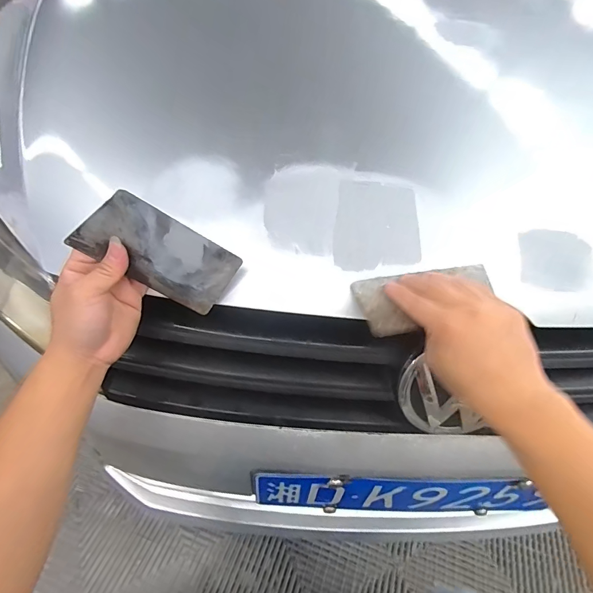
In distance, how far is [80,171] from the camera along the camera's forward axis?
0.449 metres

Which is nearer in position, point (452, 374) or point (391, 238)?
point (452, 374)

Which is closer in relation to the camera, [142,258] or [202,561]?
[142,258]

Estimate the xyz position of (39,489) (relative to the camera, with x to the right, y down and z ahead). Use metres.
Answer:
(-0.189, 0.142, 0.271)

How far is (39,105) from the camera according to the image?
43.4cm

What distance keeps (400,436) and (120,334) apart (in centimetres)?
32.4

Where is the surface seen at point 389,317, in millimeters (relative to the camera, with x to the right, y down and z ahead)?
(79, 18, 312)

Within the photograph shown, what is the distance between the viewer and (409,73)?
0.965 meters

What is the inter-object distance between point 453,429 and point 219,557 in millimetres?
653

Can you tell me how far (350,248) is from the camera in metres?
0.363

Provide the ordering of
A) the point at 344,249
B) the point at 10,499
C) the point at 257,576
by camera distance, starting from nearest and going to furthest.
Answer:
the point at 10,499 → the point at 344,249 → the point at 257,576

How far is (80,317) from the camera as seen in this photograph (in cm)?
30.1

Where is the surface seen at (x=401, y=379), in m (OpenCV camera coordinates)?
(0.112, 0.089, 0.394)

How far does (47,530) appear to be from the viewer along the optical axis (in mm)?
276

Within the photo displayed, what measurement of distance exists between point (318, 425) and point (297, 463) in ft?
0.988

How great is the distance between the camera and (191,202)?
36.6cm

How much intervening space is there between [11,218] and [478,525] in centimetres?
81.6

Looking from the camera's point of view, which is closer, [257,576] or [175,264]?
[175,264]

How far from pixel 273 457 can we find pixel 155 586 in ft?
1.282

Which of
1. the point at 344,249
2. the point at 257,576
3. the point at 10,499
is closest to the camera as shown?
the point at 10,499

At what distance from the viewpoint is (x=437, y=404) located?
1.309 ft

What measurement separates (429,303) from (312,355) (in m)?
0.157

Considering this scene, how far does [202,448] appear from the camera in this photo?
0.668m
